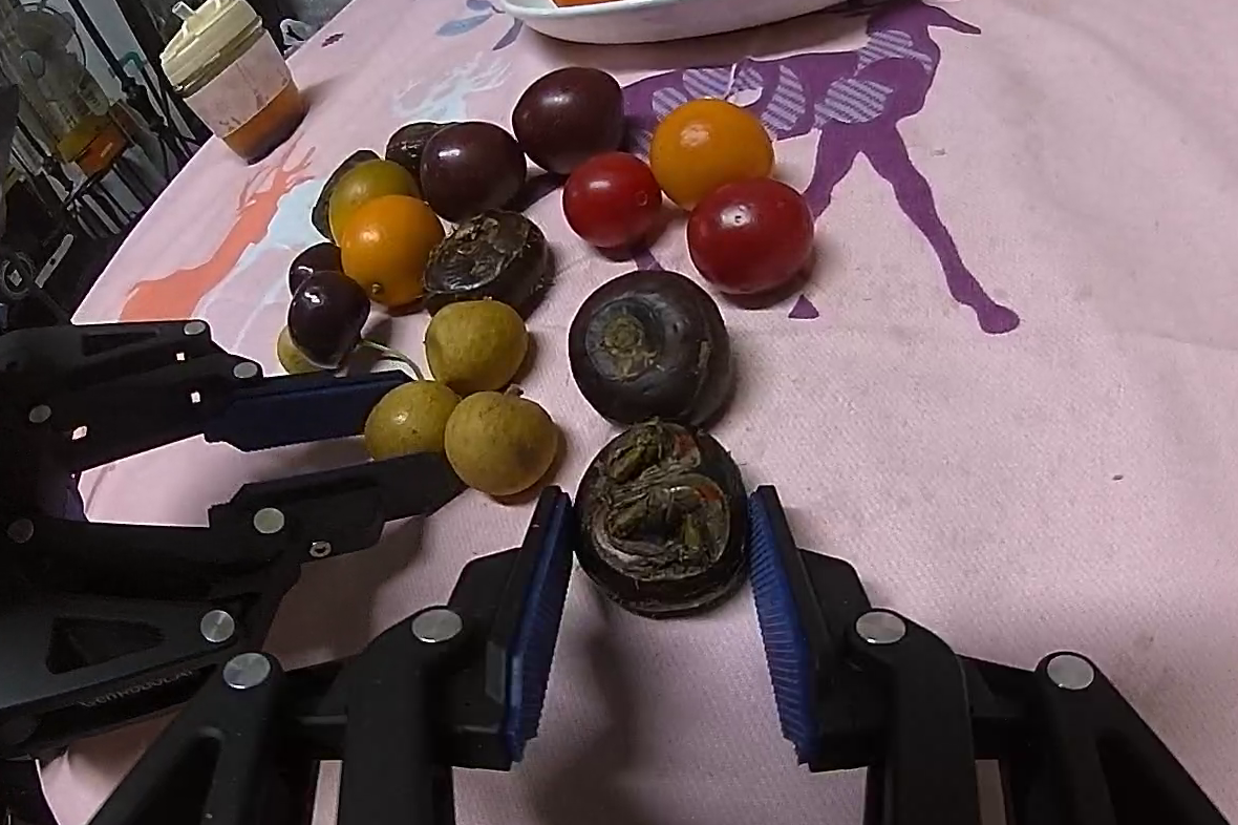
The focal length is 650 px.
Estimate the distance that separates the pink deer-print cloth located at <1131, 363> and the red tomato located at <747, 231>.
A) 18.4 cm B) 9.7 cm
B
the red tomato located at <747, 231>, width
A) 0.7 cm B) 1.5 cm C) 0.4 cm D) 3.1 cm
D
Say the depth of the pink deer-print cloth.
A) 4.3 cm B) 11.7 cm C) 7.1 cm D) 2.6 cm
B
